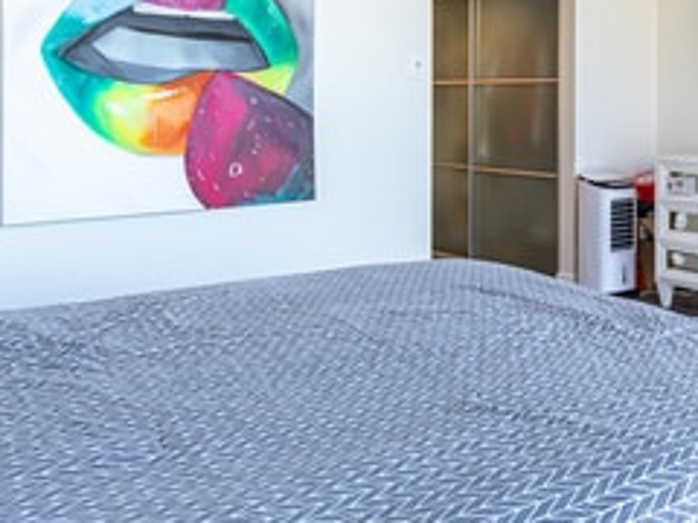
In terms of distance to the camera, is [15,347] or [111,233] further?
[111,233]

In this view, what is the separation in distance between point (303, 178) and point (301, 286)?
1.62 m

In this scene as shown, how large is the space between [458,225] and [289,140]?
274cm

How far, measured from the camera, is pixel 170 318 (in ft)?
7.92

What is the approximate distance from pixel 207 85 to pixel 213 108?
0.34ft

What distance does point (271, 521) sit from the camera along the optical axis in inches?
47.9

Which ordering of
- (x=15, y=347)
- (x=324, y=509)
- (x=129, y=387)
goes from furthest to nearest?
(x=15, y=347) > (x=129, y=387) > (x=324, y=509)

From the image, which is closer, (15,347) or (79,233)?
(15,347)

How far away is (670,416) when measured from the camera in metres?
1.45

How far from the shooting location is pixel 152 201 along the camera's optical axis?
4043 millimetres

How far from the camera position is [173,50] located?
13.0 ft

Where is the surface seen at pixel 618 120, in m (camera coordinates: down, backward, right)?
(-0.90, -5.48, 1.72)

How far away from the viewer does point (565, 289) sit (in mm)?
2532

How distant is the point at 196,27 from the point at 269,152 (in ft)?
2.08

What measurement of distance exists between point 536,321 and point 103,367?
0.94m

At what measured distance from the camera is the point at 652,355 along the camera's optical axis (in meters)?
1.82

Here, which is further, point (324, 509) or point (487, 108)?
point (487, 108)

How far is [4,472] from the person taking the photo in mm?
1474

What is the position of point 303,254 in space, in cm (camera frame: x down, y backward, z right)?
(-5, -446, -18)

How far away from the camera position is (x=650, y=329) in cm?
201

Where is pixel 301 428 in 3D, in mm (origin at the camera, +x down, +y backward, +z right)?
(264, -1550, -63)

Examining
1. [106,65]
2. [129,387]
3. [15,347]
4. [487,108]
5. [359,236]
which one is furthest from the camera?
[487,108]

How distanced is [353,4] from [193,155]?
1.07 meters
